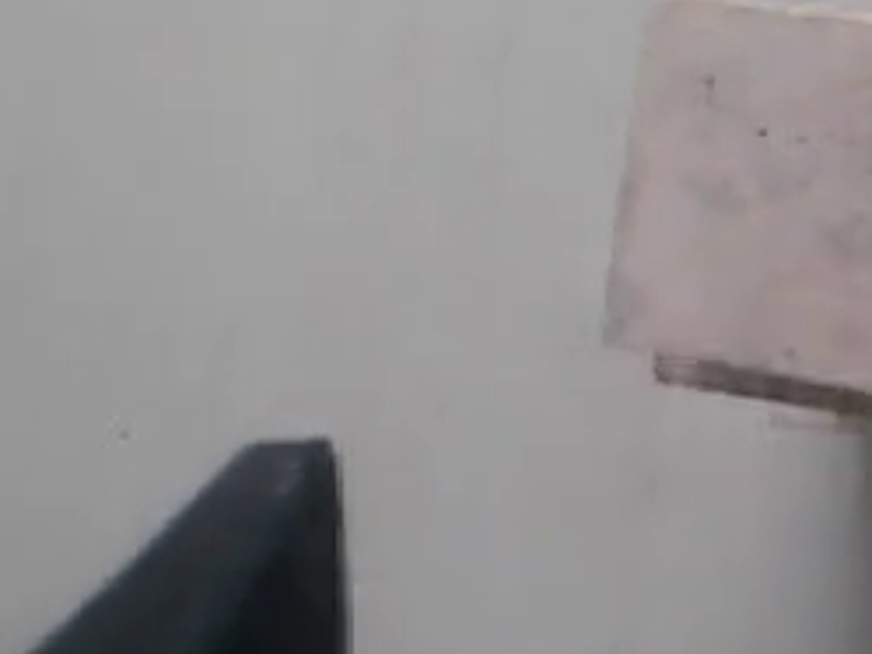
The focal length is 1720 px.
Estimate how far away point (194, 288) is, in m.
0.466
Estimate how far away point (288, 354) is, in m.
0.455
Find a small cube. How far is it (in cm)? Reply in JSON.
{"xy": [831, 208], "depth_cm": 17.6}
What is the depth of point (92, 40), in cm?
48.3
